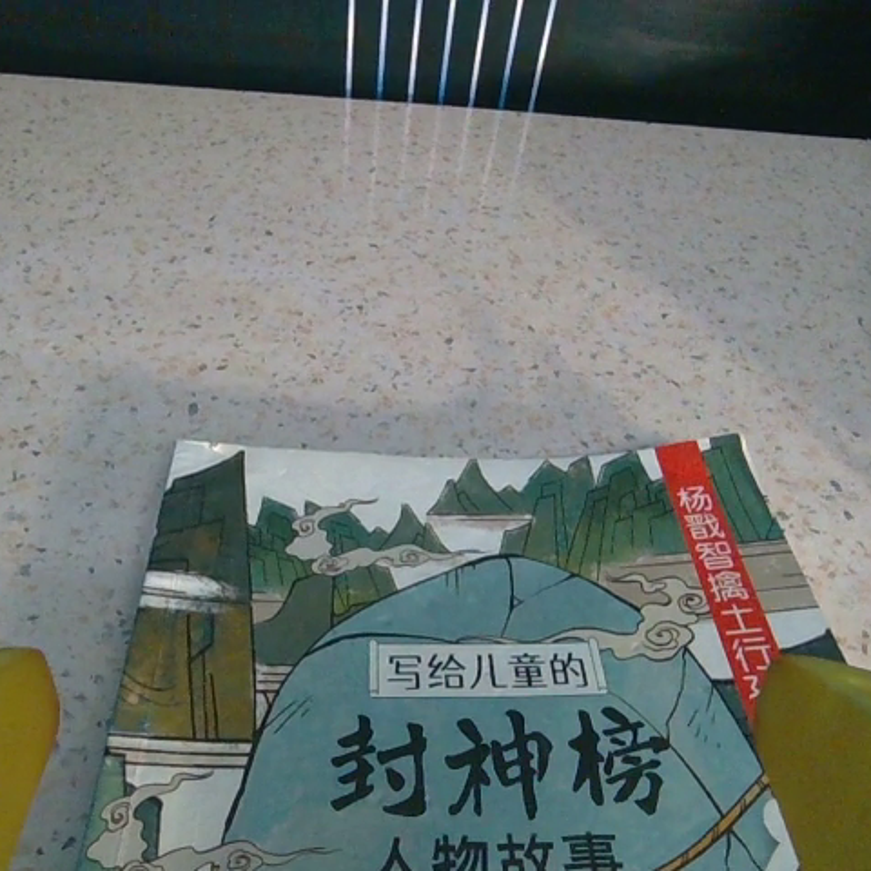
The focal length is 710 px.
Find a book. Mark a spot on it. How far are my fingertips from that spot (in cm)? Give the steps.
Where the fingertips would meet: pixel (403, 694), depth ≈ 9.3 cm
Book: pixel (407, 663), depth ≈ 17.0 cm
Forward = object depth − fingertip depth = 17.0 − 9.3 = 7.7 cm
Right of the fingertips ≈ 0.2 cm
Down from the fingertips ≈ 2.1 cm
Total distance = √(forward² + right² + down²) = √(7.7² + 0.2² + 2.1²) = 8.0 cm
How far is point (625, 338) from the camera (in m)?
0.271
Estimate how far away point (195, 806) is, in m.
0.148
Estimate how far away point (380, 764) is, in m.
0.154
